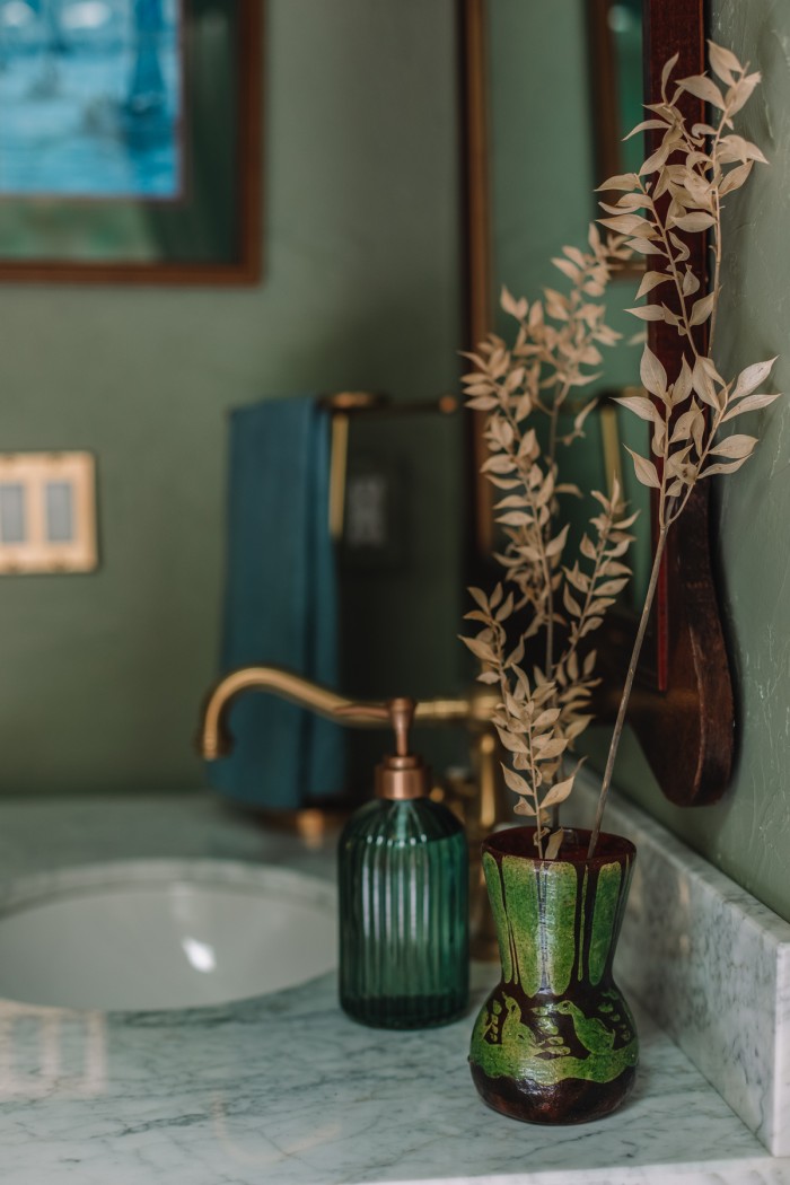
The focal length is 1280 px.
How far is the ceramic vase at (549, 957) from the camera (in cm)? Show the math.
Edge pixels: (568, 828), (556, 1124)
Physical size ≈ 15.8 cm
Size in pixels = sqrt((568 - 556)^2 + (1124 - 828)^2) = 296 px
Depth = focal length * physical size / size in pixels = 1280 * 15.8 / 296 = 68.3 cm
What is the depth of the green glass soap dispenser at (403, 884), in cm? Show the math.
Edge pixels: (405, 699), (403, 1029)
Physical size ≈ 21.7 cm
Size in pixels = sqrt((405 - 403)^2 + (1029 - 699)^2) = 330 px
Depth = focal length * physical size / size in pixels = 1280 * 21.7 / 330 = 84.2 cm
